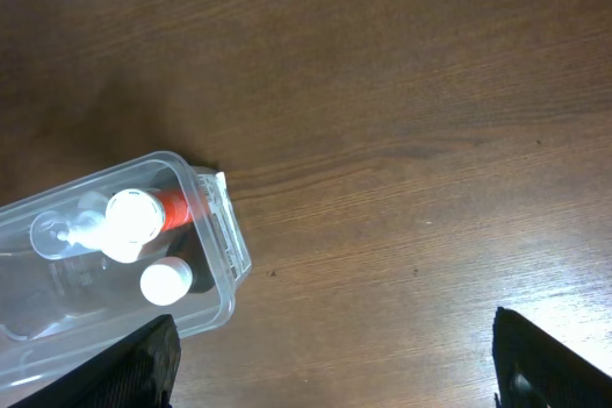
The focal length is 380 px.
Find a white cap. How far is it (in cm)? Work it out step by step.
Position in the image: (167, 274)
Edge pixels: (144, 295), (189, 266)
Size in pixels = sqrt((189 - 144)**2 + (295 - 266)**2) = 54 px
Physical size ~ 3.5 cm
Distance = focal length * physical size / size in pixels = 380 * 3.5 / 54 = 24.6 cm
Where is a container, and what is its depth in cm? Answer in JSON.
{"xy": [43, 309], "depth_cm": 39.4}
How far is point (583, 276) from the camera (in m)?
0.34
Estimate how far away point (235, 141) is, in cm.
35.8
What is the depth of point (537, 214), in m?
0.34
